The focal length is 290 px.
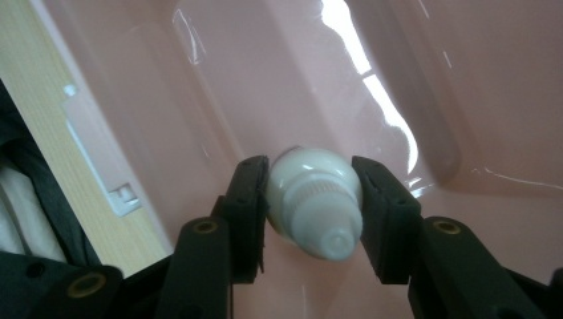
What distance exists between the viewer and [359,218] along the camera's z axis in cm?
7.4

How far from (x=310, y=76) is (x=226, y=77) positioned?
0.060 meters

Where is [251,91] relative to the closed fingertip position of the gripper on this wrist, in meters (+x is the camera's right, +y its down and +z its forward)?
(-0.030, -0.056, 0.097)

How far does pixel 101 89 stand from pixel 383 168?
0.105 meters

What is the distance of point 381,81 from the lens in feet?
0.670

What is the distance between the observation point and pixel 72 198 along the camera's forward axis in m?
0.224

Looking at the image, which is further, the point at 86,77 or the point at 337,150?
the point at 337,150

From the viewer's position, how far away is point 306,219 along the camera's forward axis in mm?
75

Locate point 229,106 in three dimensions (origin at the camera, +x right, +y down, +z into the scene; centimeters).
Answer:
(-3.8, -3.8, 21.1)

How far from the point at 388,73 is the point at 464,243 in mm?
166

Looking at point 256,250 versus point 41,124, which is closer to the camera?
point 256,250

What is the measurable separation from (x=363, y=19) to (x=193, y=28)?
12.0 cm

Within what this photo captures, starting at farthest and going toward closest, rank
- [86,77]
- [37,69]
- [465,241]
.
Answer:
[37,69]
[86,77]
[465,241]

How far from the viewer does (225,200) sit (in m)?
0.076

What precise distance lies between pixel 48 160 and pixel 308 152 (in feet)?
0.752

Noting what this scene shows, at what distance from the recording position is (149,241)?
22.5 centimetres

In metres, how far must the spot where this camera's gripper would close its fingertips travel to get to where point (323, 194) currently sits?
0.037

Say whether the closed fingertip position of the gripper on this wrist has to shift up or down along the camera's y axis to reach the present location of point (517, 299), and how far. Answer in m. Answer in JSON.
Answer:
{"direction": "down", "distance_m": 0.017}

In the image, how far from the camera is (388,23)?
0.655ft

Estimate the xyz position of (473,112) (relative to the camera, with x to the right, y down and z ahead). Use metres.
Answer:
(0.134, -0.033, 0.200)

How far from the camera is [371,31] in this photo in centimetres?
20.1

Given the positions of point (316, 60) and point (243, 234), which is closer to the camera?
point (243, 234)

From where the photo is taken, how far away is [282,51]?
20.5 centimetres

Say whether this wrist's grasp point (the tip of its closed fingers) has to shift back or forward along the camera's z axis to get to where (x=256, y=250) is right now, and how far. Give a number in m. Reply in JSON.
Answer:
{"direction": "back", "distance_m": 0.035}

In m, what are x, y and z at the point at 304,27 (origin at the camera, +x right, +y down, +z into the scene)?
(0.017, -0.093, 0.202)

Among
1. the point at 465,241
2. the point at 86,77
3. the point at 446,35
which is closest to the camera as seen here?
the point at 465,241

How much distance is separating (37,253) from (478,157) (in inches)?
17.37
